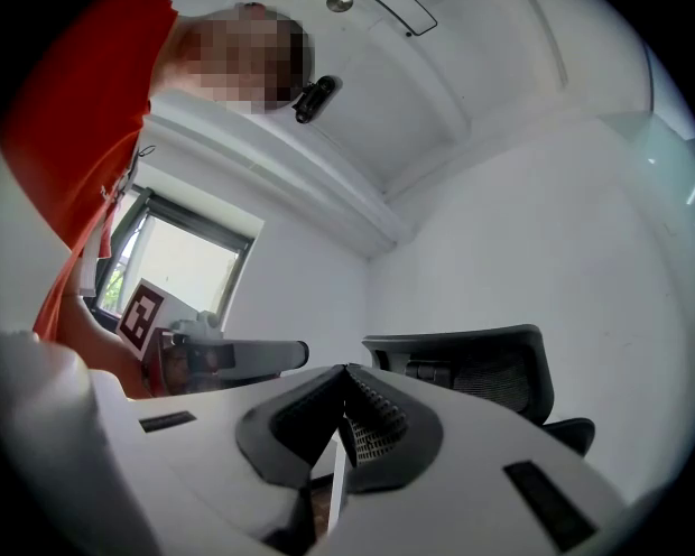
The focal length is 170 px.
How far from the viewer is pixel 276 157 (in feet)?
2.938

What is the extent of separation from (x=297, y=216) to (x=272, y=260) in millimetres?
474

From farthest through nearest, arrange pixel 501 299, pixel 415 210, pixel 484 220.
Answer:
pixel 415 210 → pixel 484 220 → pixel 501 299

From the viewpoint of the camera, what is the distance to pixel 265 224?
1101 millimetres

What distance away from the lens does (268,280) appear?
101.7 centimetres

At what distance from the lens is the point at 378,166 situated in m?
2.037

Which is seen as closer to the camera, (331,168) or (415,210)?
(331,168)

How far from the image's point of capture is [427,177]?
5.597ft

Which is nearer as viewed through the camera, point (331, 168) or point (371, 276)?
point (331, 168)

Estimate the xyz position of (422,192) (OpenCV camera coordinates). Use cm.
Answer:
(84.5, -97.1, 170.3)

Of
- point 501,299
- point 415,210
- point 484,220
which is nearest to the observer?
point 501,299

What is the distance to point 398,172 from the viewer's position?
81.13 inches

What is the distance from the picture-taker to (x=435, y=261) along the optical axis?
1.315 metres

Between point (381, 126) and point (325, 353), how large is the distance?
7.994 ft

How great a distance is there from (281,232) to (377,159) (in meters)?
1.702

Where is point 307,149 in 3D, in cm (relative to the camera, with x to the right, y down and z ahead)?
(-25.0, -80.2, 89.1)

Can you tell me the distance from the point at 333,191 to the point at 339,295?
82.6 cm

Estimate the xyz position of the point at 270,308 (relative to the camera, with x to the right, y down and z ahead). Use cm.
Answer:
(-46.9, 19.0, 97.6)

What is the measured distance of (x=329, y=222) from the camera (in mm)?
1428

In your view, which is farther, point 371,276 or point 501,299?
point 371,276

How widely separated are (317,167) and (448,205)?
122.6cm

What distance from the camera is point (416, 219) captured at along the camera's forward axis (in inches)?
63.98

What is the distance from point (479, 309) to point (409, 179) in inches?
67.83
